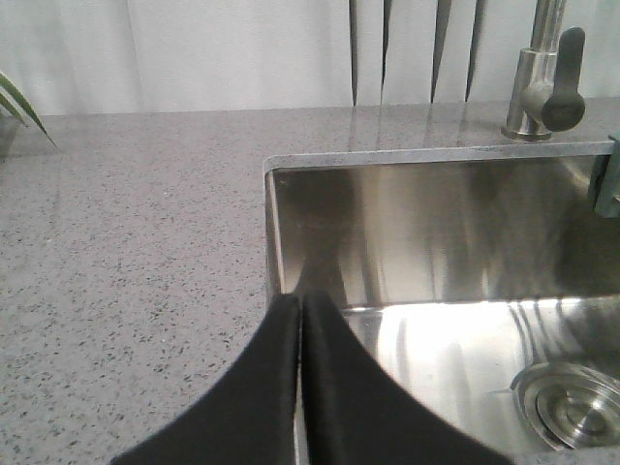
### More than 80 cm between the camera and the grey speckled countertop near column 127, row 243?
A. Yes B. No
B.

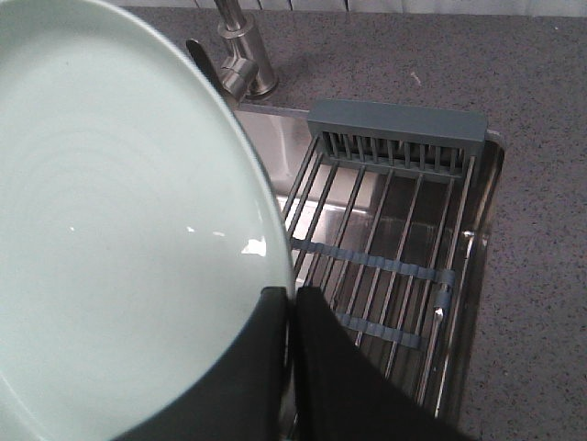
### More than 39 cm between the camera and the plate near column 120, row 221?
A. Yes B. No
B.

